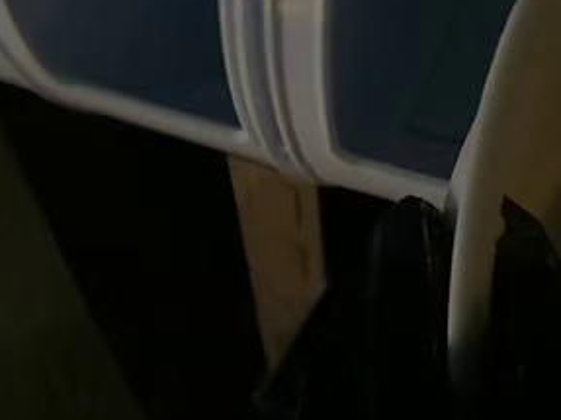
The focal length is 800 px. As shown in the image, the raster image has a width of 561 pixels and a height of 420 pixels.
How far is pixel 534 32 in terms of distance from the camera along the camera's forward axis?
77 millimetres

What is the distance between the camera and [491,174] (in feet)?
0.259

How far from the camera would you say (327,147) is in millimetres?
229

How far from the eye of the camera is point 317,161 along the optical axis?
0.236 meters

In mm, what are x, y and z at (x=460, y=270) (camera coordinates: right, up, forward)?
(18, -6, 79)

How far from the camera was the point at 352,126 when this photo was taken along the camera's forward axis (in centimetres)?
22.5

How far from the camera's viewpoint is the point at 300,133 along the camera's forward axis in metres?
0.229

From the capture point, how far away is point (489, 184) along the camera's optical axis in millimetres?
79

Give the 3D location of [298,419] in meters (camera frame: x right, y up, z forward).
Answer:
(0.002, -0.018, 0.072)

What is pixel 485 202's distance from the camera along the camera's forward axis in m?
0.079

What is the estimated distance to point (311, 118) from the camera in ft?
0.728

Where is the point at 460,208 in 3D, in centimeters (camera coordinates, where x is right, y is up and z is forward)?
(1.8, 0.0, 8.0)
